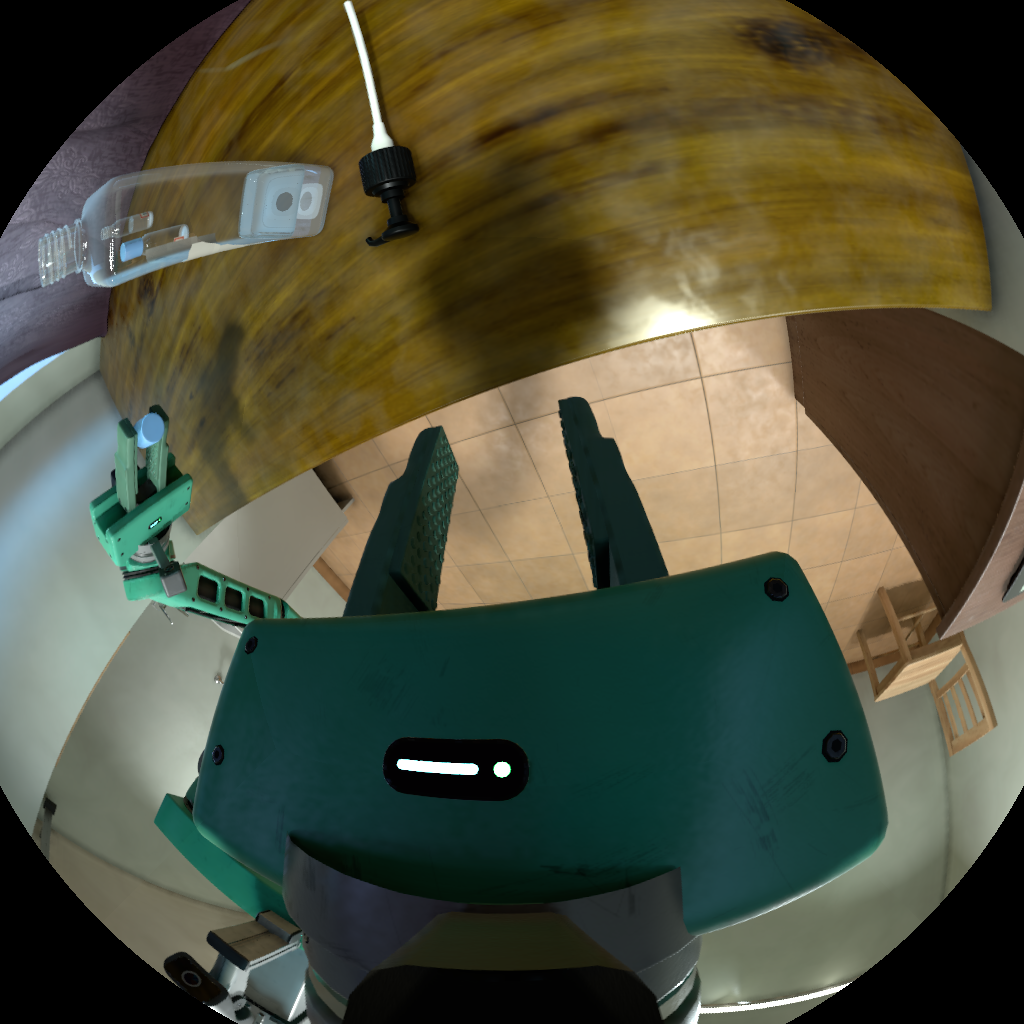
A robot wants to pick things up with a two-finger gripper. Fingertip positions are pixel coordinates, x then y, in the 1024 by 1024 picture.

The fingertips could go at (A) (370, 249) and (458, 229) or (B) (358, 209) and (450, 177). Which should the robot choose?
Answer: B

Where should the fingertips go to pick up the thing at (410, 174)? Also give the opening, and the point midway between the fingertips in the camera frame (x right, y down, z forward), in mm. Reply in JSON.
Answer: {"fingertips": [[369, 206], [435, 186]], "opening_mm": 54, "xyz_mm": [-75, -212, 158]}

